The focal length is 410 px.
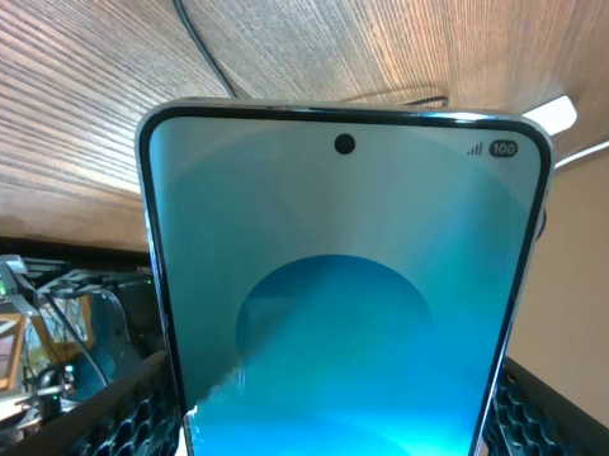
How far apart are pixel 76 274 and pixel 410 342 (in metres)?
0.44

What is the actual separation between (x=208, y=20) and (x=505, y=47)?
0.784 ft

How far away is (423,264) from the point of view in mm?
74

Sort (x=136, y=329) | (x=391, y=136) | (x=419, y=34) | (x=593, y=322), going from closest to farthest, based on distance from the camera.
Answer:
(x=391, y=136), (x=419, y=34), (x=136, y=329), (x=593, y=322)

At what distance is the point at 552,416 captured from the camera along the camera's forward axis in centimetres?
6.4

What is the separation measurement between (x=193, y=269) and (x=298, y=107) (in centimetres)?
3.6

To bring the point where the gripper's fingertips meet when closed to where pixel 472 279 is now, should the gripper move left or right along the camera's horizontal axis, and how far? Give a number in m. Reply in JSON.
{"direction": "right", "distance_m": 0.025}

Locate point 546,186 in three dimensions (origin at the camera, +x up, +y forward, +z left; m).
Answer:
(0.007, 0.067, -0.041)

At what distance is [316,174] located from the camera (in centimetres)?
7.0

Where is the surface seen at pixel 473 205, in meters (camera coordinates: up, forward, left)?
(0.004, 0.069, -0.029)

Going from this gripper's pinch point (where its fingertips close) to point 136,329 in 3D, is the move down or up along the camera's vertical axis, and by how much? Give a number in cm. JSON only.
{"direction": "down", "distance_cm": 8.0}

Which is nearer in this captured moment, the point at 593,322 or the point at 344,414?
the point at 344,414

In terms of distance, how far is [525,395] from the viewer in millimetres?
73

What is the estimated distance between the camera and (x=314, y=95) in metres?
0.31

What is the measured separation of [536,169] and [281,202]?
4.3 cm

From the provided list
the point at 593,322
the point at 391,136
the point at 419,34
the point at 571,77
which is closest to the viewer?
the point at 391,136

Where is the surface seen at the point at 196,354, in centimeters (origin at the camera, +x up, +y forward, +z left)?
(-2.6, 8.7, 2.2)

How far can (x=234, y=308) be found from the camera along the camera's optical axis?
82 mm

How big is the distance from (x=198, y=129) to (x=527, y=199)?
5.7 centimetres

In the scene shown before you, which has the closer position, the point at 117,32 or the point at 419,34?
the point at 117,32

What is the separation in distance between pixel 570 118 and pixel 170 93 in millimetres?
425

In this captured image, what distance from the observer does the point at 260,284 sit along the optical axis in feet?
0.26

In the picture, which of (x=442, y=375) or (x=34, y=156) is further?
(x=34, y=156)

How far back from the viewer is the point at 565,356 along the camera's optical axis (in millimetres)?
737

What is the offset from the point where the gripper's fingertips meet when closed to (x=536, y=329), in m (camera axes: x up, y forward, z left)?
(-0.166, 0.670, -0.446)

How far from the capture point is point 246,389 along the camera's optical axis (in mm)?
89

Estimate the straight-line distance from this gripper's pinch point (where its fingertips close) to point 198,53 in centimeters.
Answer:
20.9
